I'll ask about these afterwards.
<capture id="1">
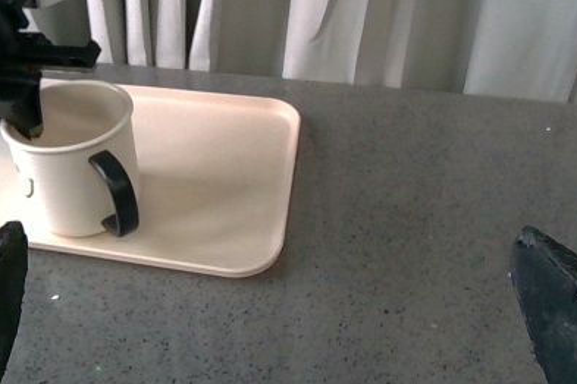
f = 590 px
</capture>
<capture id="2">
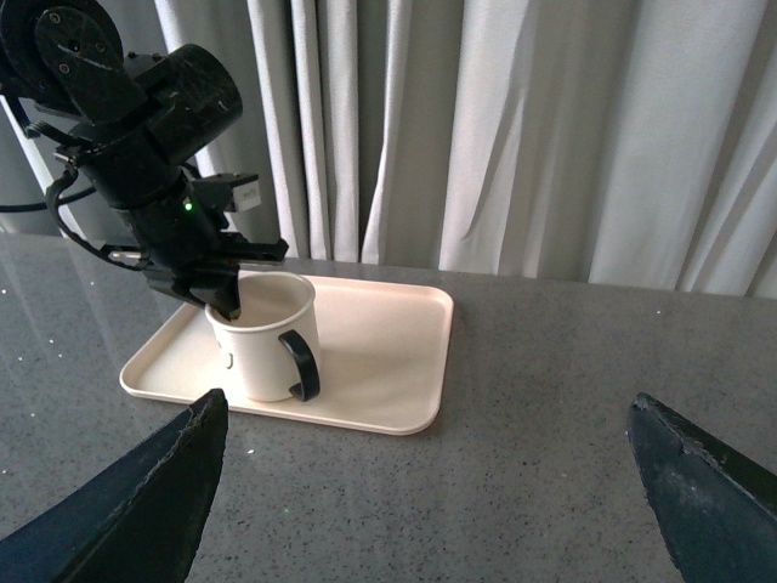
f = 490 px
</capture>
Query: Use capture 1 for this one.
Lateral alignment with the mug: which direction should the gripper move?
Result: Left.
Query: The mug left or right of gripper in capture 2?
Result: Left.
